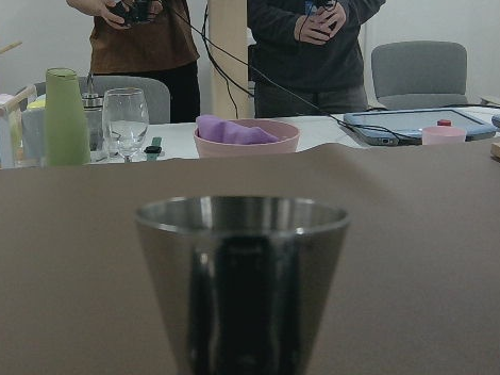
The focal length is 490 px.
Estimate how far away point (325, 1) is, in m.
1.448
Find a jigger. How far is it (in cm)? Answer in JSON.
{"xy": [240, 267], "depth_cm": 20.4}
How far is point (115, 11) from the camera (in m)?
1.567
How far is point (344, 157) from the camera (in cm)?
70.8
